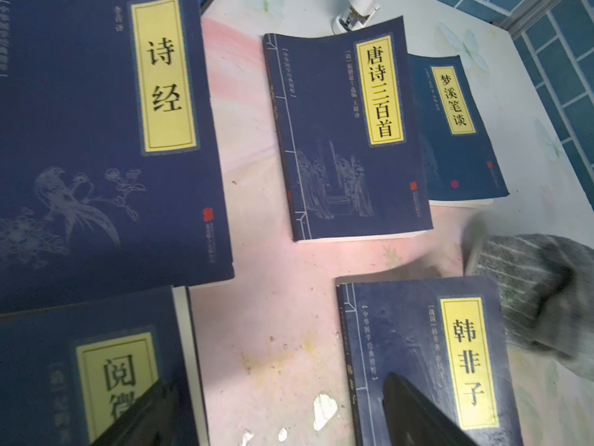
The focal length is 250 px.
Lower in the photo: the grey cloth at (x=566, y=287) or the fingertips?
The fingertips.

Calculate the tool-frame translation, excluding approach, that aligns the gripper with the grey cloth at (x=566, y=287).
Right by 10.0 inches and down by 1.9 inches.

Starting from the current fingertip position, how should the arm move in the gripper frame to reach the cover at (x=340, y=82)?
Right by 2.2 inches, up by 4.1 inches and forward by 7.8 inches.

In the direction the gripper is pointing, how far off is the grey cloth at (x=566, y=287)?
4.6 inches.

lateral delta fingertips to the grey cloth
Right by 10.0 inches.

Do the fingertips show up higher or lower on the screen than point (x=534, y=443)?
Higher.

